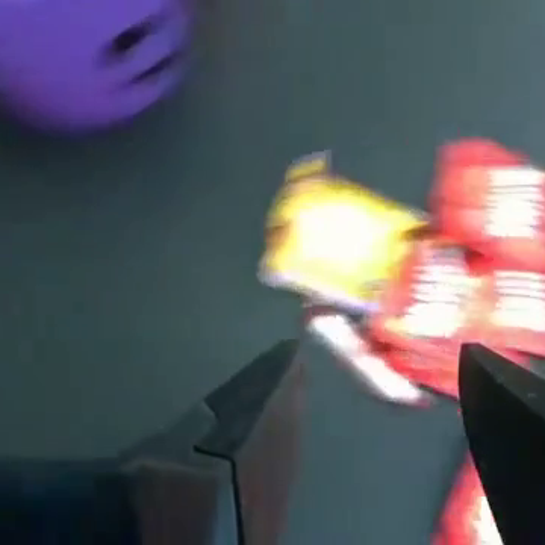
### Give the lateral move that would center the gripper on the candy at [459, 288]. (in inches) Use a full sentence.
Laterally, the candy at [459, 288] lies away from the gripper tips by 2.2 in right.

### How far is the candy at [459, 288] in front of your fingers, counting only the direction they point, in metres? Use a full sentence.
Looking down the gripper's axis, the fingertips are behind the candy at [459, 288] by 0.165 m.

